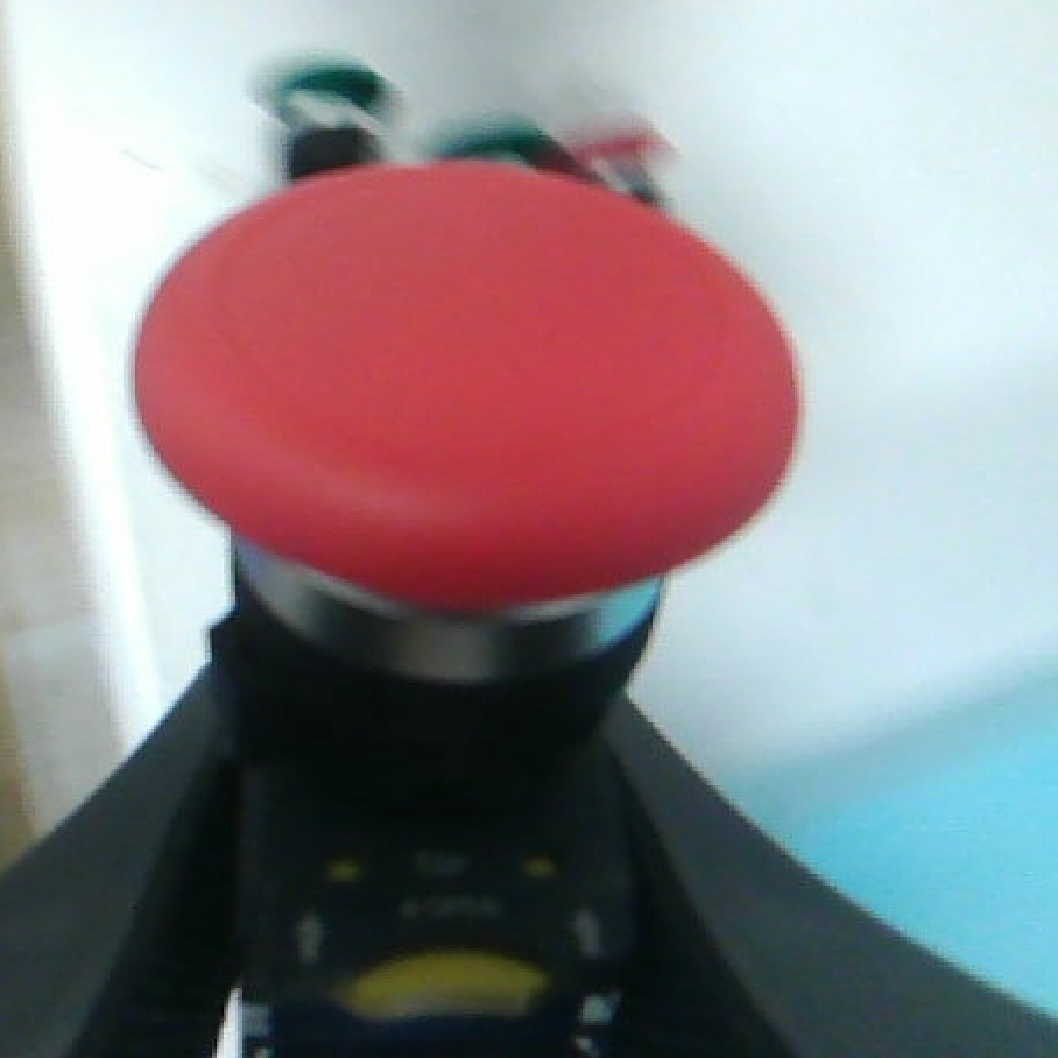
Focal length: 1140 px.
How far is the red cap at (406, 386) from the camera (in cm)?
7.6
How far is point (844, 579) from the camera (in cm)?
37.0
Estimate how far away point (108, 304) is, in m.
0.325
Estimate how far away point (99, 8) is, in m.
0.344
